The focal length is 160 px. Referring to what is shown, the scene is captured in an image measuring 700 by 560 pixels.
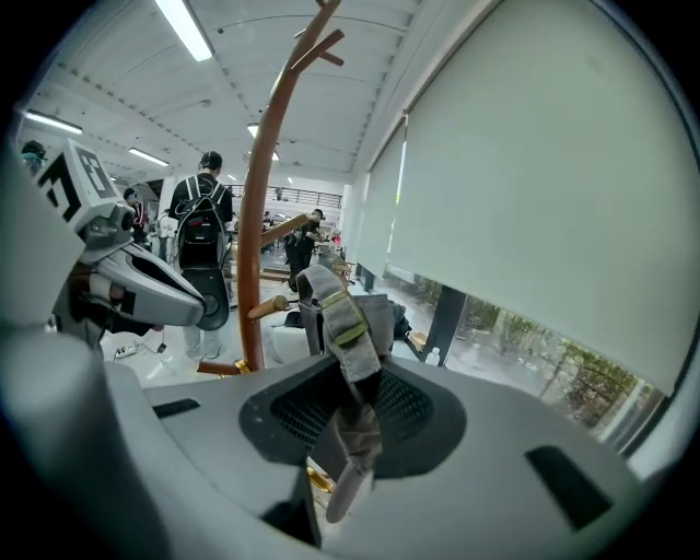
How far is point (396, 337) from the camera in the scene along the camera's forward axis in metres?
1.196

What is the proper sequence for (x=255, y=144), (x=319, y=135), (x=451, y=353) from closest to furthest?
1. (x=255, y=144)
2. (x=451, y=353)
3. (x=319, y=135)

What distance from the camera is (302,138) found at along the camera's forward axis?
10.825 ft

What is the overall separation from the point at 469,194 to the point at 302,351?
142.1cm

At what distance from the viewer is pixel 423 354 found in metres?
0.885

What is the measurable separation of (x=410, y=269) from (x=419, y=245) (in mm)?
196

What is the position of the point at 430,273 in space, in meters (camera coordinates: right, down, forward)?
(0.497, 0.002, 0.955)

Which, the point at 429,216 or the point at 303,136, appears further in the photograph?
the point at 303,136

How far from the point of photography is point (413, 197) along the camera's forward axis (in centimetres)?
128.0

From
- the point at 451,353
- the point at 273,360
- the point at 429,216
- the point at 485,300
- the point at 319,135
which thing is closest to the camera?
the point at 485,300

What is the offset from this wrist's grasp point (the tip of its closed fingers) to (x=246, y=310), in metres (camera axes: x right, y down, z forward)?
(-0.134, -0.003, 0.096)

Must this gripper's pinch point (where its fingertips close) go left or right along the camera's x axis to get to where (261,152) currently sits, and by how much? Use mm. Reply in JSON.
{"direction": "left", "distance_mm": 112}

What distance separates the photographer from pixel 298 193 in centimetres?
575.1

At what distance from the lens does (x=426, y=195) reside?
1.088m

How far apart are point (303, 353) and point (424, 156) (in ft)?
5.949

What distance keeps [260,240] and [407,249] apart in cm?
127.0

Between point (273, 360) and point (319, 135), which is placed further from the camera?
point (319, 135)

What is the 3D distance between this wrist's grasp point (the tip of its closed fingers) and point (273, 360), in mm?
1488

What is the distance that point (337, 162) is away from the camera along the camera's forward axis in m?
4.528

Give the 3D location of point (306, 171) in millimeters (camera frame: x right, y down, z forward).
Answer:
(-1478, -3550, 5093)

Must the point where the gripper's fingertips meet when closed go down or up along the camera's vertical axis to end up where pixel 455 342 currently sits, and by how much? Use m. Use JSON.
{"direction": "down", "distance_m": 0.358}

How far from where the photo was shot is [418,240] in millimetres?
1154

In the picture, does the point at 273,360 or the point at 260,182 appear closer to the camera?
the point at 260,182

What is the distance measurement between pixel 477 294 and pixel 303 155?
5452 millimetres

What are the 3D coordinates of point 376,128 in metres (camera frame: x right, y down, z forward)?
(0.492, -2.623, 2.394)

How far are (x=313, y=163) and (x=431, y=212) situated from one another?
203.18 inches

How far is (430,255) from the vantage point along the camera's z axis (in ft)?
3.214
